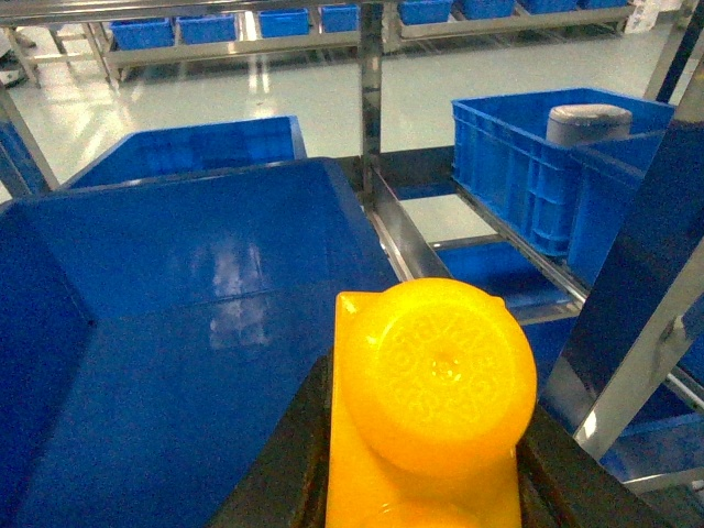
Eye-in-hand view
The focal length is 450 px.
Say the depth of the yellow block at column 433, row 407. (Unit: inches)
Roughly 2.5 inches from the viewpoint.
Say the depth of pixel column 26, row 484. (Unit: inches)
Roughly 15.1 inches from the viewpoint.
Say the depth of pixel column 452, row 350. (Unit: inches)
Roughly 2.6 inches from the viewpoint.
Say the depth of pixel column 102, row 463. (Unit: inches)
Roughly 15.7 inches from the viewpoint.
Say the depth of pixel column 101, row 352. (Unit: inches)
Roughly 20.0 inches from the viewpoint.
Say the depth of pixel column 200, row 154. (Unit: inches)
Roughly 35.7 inches from the viewpoint.
